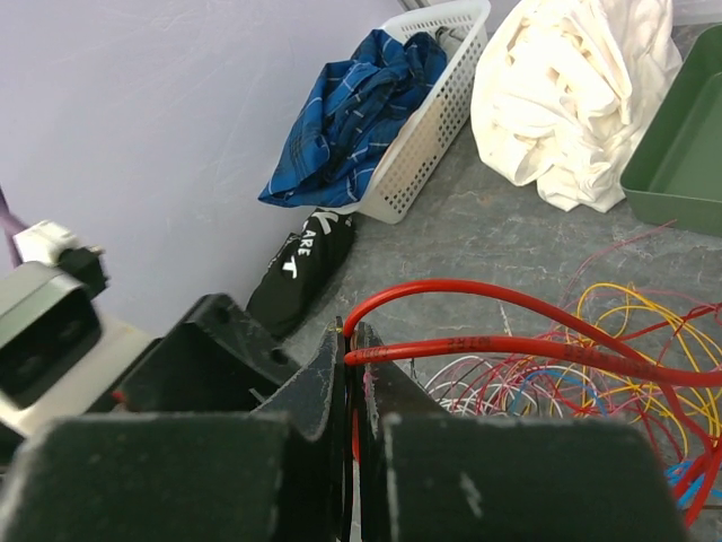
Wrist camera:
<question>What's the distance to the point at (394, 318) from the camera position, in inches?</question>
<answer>The depth is 22.8 in.</answer>
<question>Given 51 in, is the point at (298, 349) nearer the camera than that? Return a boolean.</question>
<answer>true</answer>
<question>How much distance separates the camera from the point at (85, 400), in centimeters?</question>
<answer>Approximately 18.0 cm.</answer>
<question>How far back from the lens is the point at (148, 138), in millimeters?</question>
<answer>Its depth is about 634 mm.</answer>
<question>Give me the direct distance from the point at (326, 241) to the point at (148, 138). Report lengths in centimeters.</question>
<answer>I get 29.7 cm.</answer>
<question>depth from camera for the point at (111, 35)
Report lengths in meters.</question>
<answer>0.569 m, roughly.</answer>
